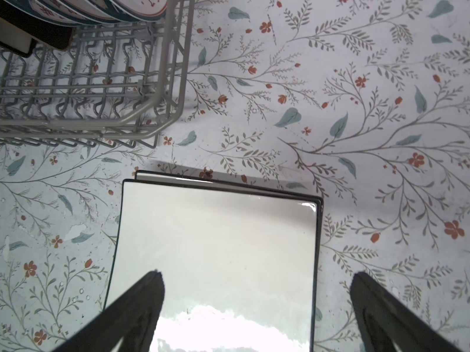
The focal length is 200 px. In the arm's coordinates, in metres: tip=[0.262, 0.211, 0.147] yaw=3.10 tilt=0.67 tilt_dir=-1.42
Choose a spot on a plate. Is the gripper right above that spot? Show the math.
Plate: pixel (151, 12)
Spot straight below the gripper: (271, 245)
Gap right in the image ≈ -0.151 m
Gap up in the image ≈ 0.270 m
Image right, in the arm's axes = (cos(yaw), sin(yaw)) = (cos(3.10), sin(3.10)) = (-0.999, 0.042)
Image up, in the arm's axes = (-sin(yaw), cos(yaw)) = (-0.042, -0.999)
Move = gap right · image right + gap up · image up = -0.151 · (-0.999, 0.042) + 0.270 · (-0.042, -0.999) = (0.140, -0.276) m
Target = tip + move = (0.262, 0.211) + (0.140, -0.276) = (0.402, -0.065) m
Length of the move = √(0.140² + (-0.276)²) = 0.309 m
Lined up (within 0.02 m)? 0.309 ≥ 0.02, so no
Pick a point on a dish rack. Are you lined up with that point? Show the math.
Dish rack: pixel (102, 92)
Spot straight below the gripper: (271, 245)
Gap right in the image ≈ -0.239 m
Gap up in the image ≈ 0.189 m
Image right, in the arm's axes = (cos(yaw), sin(yaw)) = (cos(3.10), sin(3.10)) = (-0.999, 0.042)
Image up, in the arm's axes = (-sin(yaw), cos(yaw)) = (-0.042, -0.999)
Move = gap right · image right + gap up · image up = -0.239 · (-0.999, 0.042) + 0.189 · (-0.042, -0.999) = (0.231, -0.199) m
Target = tip + move = (0.262, 0.211) + (0.231, -0.199) = (0.493, 0.012) m
Length of the move = √(0.231² + (-0.199)²) = 0.305 m
Lined up (within 0.02 m)? 0.305 ≥ 0.02, so no
